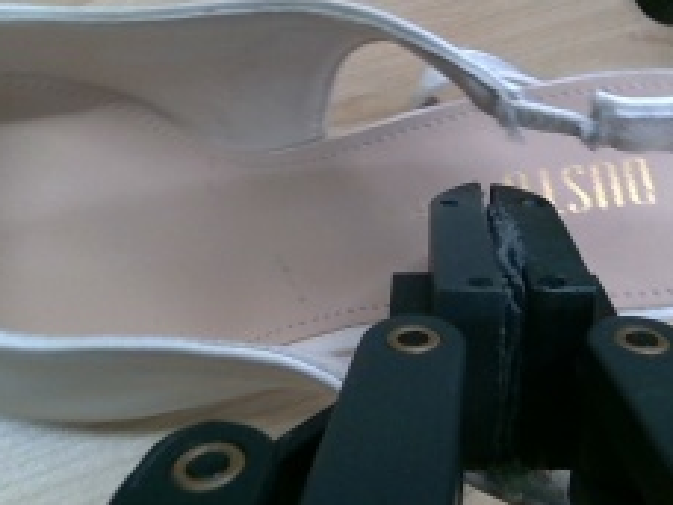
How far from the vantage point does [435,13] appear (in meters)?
0.193

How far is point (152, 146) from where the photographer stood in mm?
163

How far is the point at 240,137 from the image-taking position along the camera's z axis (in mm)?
166

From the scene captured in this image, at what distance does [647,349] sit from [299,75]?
0.110 metres

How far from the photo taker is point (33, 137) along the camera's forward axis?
0.156 meters

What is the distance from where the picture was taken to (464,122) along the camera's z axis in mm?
166

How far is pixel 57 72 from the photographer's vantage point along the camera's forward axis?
0.153 metres

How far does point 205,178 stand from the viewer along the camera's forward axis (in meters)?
0.163

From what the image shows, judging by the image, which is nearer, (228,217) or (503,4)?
(228,217)

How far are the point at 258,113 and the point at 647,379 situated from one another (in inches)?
4.79

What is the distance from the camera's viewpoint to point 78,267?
0.477 ft

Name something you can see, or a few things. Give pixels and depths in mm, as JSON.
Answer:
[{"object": "sandal", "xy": [314, 217], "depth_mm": 164}]

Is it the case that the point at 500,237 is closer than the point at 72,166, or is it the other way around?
the point at 500,237

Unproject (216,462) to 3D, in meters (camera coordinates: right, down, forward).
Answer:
(-0.011, 0.020, 0.064)

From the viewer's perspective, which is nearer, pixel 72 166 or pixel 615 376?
pixel 615 376

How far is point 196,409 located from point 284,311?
2.9 centimetres

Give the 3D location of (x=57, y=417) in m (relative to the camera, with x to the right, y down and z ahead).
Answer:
(-0.056, 0.034, 0.140)

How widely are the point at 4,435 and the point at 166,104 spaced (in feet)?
0.267
